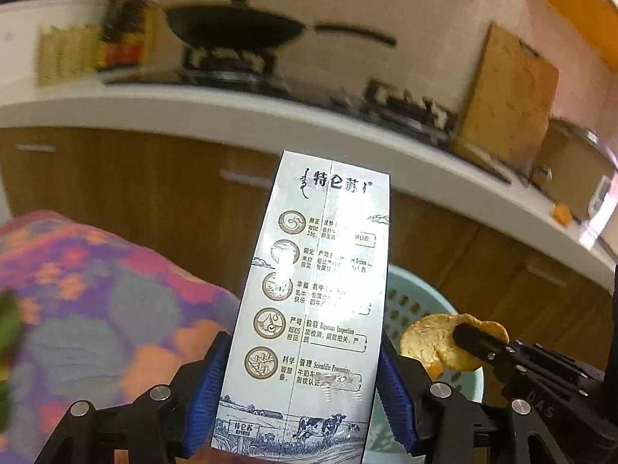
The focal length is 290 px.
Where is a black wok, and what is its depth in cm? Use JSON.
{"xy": [236, 31], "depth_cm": 40.1}
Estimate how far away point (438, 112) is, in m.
0.533
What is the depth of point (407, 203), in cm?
35.9
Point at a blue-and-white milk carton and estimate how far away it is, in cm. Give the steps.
Pixel: (316, 301)
Endpoints: (242, 298), (382, 328)
Apparent span = √((382 − 242)² + (328 − 298)²) = 143 px
Real span ≈ 5.3 cm
Distance from the camera = focal length × real span / apparent span = 290 × 5.3 / 143 = 10.7 cm
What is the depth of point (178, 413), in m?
0.067
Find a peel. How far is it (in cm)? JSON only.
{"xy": [438, 343], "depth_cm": 18.4}
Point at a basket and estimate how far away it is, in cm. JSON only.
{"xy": [410, 310], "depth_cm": 40.0}
